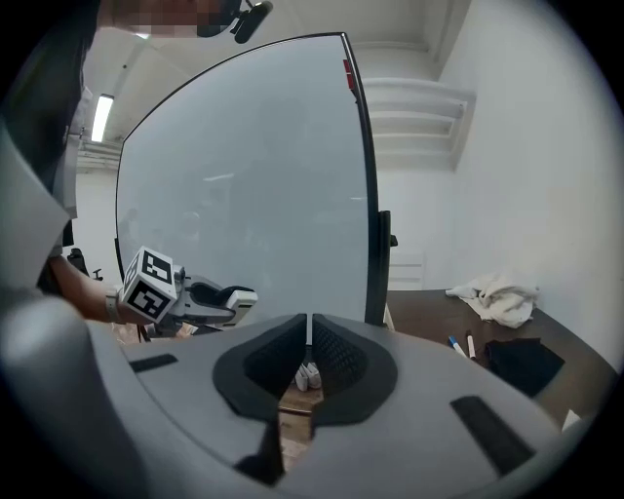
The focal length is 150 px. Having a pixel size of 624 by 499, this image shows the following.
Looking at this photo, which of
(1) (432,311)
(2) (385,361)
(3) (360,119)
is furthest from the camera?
(1) (432,311)

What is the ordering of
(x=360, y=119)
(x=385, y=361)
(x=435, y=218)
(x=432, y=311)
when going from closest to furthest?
(x=385, y=361) → (x=360, y=119) → (x=432, y=311) → (x=435, y=218)

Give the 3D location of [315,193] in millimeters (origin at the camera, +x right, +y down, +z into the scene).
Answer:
(4, -100, 276)

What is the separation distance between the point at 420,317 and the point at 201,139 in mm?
970

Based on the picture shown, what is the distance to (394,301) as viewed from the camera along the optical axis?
2.127 ft

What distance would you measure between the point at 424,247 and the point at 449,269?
373mm

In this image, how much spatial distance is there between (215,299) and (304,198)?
0.279 metres

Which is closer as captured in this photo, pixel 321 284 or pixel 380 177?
pixel 321 284

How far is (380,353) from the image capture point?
2.20 inches

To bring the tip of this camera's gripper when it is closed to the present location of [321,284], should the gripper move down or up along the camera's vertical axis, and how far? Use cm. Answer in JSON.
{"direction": "down", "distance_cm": 2.9}

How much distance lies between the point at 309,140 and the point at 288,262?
25.4 centimetres

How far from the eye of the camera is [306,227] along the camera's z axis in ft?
0.943

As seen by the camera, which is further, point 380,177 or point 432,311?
point 380,177

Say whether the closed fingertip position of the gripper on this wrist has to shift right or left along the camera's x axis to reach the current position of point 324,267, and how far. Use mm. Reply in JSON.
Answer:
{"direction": "right", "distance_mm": 29}

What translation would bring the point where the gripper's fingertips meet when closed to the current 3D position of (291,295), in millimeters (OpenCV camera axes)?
(-42, 59, 206)

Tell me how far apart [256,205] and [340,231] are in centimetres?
18.2

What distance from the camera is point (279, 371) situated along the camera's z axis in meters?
0.071

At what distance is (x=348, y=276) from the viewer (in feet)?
0.953

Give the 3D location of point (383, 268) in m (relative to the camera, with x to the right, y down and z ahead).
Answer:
(0.137, 0.046, 0.268)

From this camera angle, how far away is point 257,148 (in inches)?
10.88

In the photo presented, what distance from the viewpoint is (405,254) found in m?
1.247

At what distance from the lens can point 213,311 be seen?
0.730 ft

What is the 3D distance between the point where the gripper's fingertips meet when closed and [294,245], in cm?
19.8

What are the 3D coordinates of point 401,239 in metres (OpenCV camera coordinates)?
(0.813, -0.052, 1.244)

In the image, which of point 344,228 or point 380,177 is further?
point 380,177

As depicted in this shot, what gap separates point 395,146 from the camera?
3.707 ft

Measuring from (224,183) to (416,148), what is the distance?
1603mm
